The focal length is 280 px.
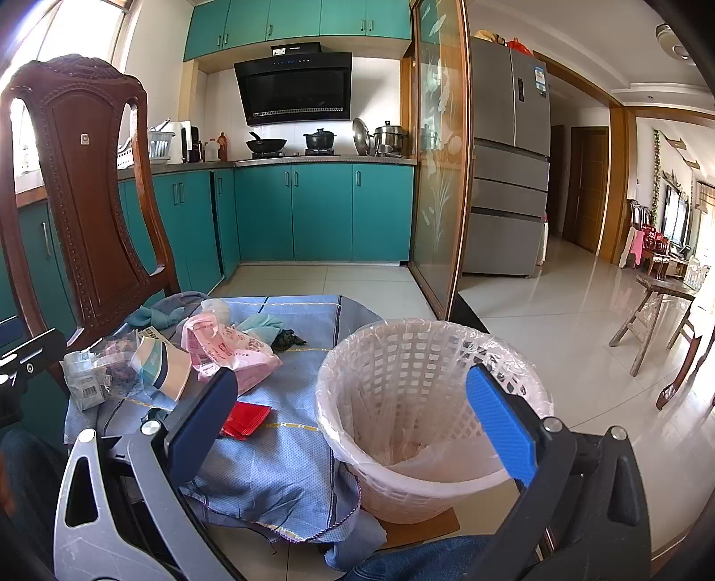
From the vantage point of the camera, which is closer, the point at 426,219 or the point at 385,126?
the point at 426,219

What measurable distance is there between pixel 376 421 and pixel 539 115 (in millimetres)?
2206

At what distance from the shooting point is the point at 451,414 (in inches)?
16.20

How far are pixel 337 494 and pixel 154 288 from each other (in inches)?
20.61

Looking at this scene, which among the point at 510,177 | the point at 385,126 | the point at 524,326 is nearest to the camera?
the point at 524,326

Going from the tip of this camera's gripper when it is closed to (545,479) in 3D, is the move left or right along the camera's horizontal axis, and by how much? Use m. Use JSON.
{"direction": "right", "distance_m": 0.047}

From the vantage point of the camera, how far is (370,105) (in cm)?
196.2

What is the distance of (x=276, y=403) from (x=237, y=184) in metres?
1.81

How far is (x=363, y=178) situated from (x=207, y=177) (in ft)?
3.29

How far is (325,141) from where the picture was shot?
1.85 m

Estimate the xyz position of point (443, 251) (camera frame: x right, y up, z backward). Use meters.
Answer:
(0.444, 0.191, -1.328)

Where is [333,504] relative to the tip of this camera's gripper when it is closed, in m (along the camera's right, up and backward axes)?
(-0.022, -0.170, -0.076)

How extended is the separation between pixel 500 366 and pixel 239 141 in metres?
2.50

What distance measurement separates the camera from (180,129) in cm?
103.7

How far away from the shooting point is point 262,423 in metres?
0.28

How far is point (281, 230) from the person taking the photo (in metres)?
1.88

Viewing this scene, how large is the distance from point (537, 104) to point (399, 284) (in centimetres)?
174.4

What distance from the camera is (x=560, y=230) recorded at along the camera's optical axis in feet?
11.50

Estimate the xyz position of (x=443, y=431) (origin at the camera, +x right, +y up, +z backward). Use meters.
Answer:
(0.148, -0.236, -0.399)

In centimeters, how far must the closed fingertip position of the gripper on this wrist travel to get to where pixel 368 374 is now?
26.3

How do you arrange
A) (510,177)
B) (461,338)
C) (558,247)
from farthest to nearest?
(558,247)
(510,177)
(461,338)

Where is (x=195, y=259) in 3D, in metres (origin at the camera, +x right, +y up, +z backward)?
(-0.844, 0.161, -1.279)

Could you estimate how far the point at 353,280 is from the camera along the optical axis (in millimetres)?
1792

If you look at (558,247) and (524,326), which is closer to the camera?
(524,326)

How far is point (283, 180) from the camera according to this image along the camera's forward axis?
1732 millimetres

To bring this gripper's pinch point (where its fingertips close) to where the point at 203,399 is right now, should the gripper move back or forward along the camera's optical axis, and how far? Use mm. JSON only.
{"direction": "back", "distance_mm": 51}
